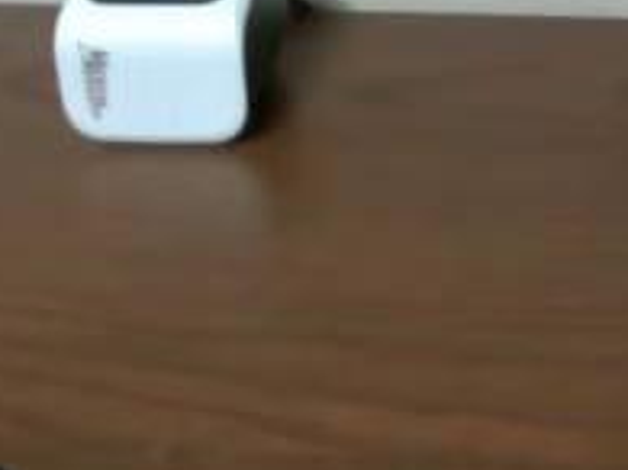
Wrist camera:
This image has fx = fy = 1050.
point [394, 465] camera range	0.329 m
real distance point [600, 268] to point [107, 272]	0.191 m
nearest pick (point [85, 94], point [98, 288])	point [98, 288]
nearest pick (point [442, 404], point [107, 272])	point [442, 404]
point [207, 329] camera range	0.396 m
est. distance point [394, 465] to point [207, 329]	0.098 m
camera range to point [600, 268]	0.392 m
